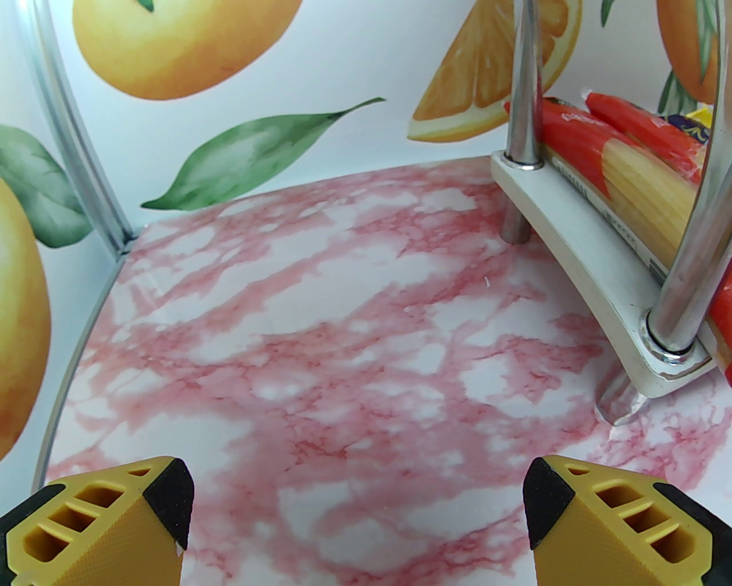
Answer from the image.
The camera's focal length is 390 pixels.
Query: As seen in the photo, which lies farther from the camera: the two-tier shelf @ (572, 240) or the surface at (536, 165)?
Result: The surface at (536, 165)
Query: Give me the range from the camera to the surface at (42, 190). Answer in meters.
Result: Around 0.304 m
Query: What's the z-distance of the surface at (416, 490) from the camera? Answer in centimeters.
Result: Around 16.2 cm
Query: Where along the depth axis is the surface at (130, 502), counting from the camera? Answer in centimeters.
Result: Around 6.3 cm
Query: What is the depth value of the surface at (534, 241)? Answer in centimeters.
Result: Around 27.1 cm
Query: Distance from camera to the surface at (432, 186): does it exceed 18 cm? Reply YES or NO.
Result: YES
